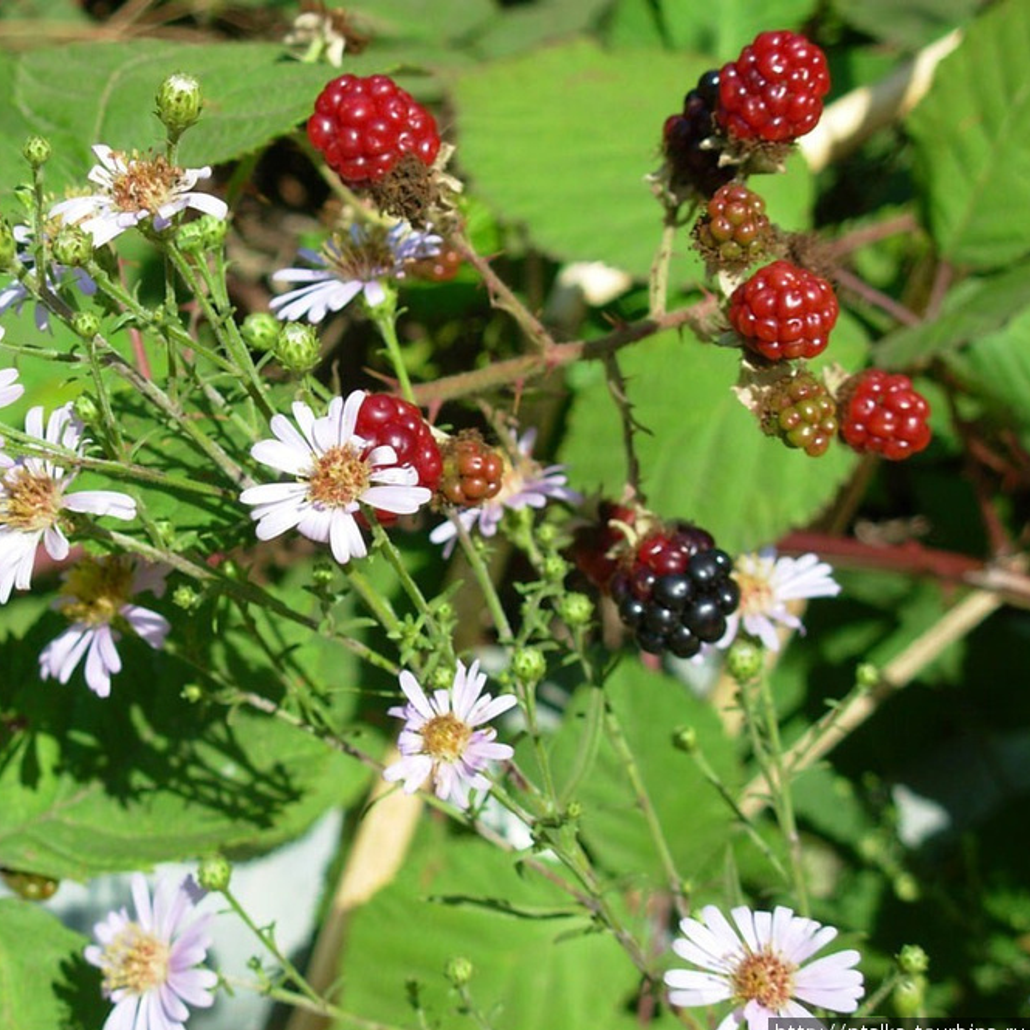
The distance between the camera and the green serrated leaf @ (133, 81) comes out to 29.4 centimeters.
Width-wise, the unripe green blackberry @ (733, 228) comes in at 1.1 centimeters.
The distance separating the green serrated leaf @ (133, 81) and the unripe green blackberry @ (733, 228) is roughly 10.6 centimeters.
